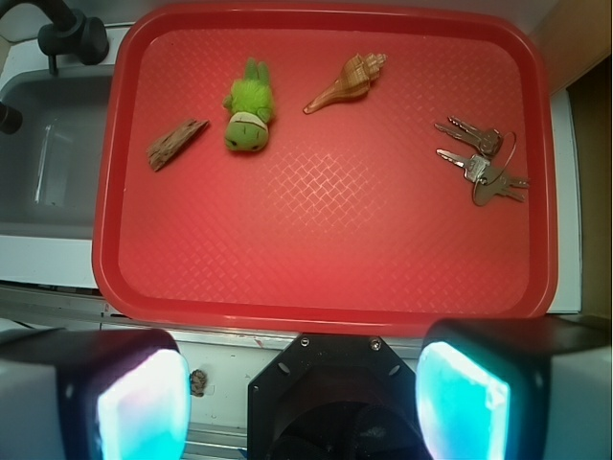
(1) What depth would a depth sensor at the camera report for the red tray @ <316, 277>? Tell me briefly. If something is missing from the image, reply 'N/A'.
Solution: Around 11.1 in.
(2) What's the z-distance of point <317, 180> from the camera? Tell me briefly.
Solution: About 11.4 in.
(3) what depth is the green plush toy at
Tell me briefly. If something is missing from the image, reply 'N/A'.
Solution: It's roughly 10.6 in from the lens.
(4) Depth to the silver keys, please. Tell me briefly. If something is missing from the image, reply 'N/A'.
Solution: That's 11.0 in.
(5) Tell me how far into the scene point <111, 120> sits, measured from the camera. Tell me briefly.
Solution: About 11.7 in.
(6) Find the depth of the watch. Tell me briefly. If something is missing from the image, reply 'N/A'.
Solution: N/A
